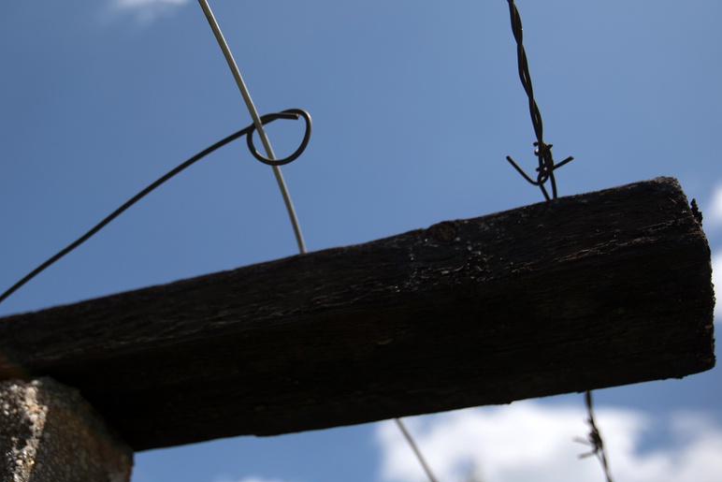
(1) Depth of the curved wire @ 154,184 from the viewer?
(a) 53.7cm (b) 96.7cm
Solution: a
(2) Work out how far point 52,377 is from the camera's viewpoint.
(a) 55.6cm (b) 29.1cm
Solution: a
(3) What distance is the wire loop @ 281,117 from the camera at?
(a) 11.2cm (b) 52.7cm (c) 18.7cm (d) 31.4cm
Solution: b
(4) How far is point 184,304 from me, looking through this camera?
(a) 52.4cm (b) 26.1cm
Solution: a
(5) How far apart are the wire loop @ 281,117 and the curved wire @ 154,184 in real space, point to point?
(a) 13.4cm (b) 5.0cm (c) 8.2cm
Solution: c
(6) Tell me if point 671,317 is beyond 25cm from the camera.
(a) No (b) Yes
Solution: b
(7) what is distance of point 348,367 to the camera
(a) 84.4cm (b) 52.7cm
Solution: b
